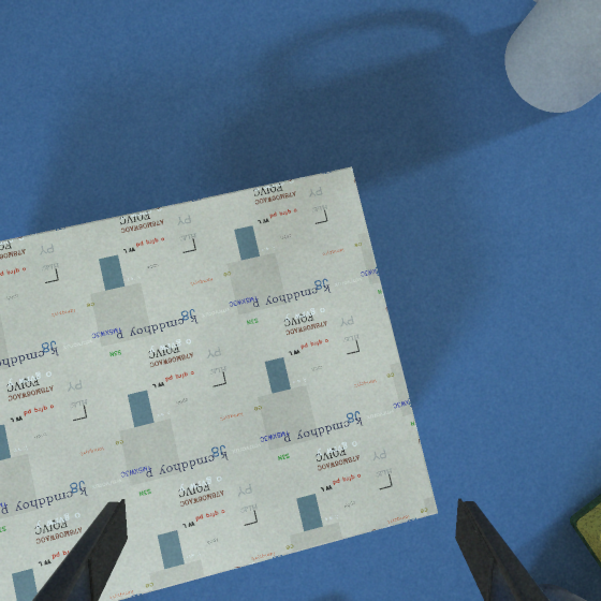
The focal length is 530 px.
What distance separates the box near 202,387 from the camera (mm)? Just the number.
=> 209
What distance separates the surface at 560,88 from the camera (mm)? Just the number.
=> 308
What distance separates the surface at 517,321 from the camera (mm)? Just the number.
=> 321
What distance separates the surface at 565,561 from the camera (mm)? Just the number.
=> 311
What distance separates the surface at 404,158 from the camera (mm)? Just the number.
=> 325
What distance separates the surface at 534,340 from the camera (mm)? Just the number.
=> 321
